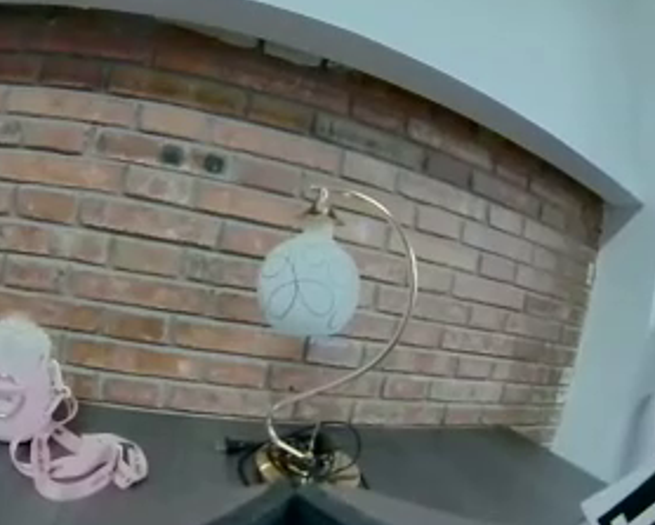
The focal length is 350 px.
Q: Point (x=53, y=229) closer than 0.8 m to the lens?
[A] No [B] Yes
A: [B]
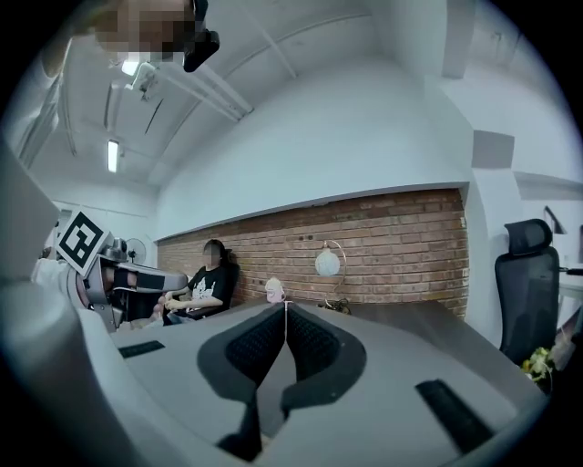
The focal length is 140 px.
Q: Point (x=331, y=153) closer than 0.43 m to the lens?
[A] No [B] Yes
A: [A]
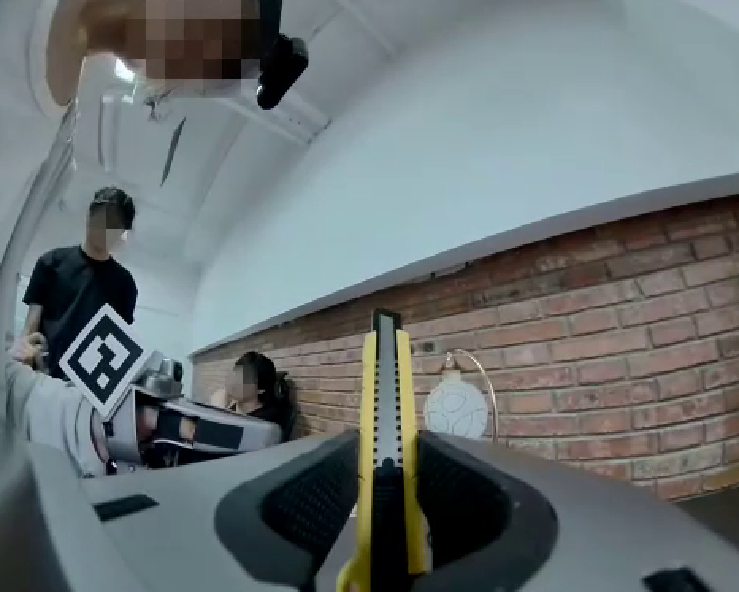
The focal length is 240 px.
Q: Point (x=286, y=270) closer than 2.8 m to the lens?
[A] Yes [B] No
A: [A]
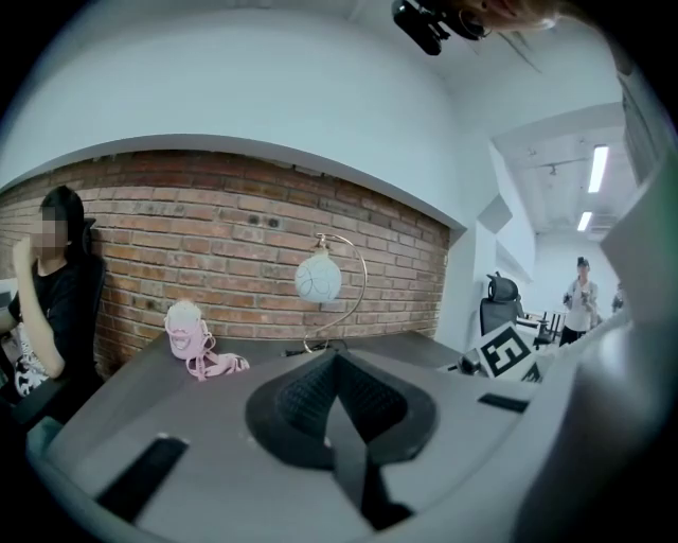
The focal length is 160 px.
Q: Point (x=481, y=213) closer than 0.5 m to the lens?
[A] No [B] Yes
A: [A]
